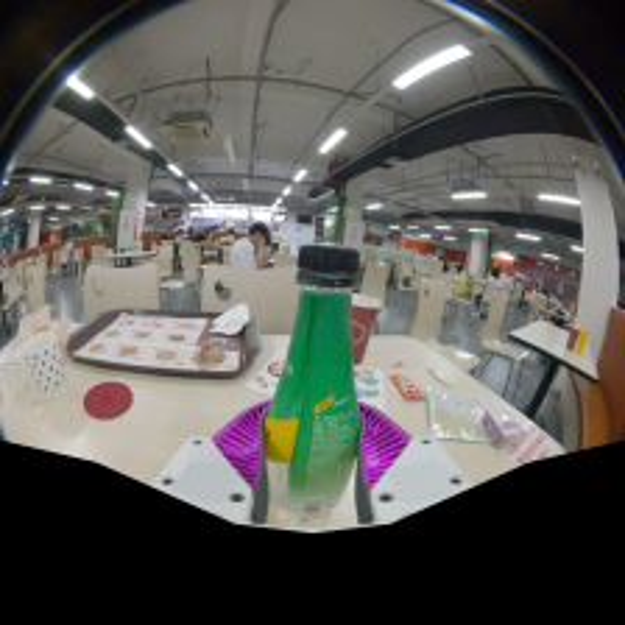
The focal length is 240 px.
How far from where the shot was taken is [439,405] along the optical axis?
1.090 ft

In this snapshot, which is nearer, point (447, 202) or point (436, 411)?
point (436, 411)

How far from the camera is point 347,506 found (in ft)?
0.538

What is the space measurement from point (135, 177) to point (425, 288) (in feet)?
24.354

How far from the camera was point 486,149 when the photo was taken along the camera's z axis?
2.816 m

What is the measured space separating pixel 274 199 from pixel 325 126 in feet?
12.355

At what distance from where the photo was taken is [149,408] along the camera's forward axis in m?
0.243

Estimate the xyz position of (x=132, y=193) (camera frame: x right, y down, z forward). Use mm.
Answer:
(-5073, -3276, 4709)

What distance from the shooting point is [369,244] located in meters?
7.432

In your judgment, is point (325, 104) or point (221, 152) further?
point (221, 152)

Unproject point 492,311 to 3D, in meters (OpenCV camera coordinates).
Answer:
(1.460, 0.000, 1.598)

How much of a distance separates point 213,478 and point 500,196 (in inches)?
290.75

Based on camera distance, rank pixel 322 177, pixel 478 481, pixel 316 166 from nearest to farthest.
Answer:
pixel 478 481 < pixel 316 166 < pixel 322 177

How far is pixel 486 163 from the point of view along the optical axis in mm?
3312

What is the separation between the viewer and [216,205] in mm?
6725

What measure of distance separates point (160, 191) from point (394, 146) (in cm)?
675.1

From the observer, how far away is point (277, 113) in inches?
128.56

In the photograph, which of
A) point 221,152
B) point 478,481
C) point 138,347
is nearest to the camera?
point 478,481

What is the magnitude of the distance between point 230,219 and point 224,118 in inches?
149.30

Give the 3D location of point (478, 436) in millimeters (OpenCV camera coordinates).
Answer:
(234, 179, 250)

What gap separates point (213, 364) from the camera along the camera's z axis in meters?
0.376

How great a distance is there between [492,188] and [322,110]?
14.965 feet

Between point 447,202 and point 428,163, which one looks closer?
point 428,163
